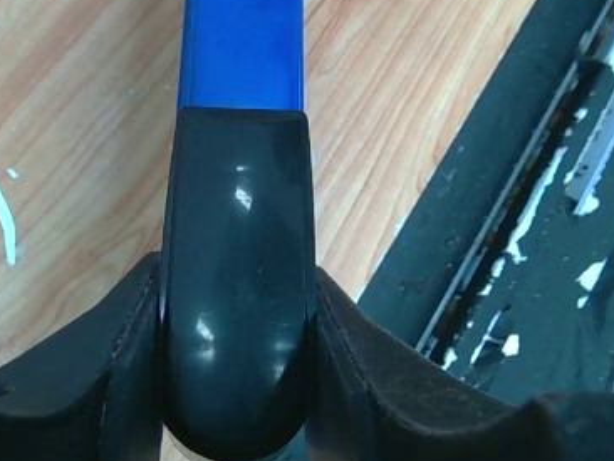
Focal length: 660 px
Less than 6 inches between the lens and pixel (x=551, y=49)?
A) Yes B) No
B)
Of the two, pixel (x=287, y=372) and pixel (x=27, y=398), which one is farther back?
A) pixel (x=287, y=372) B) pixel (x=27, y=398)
A)
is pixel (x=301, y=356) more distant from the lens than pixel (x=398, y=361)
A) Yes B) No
A)
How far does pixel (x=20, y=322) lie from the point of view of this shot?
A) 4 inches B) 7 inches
B)
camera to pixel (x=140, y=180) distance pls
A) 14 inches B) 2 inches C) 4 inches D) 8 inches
D)
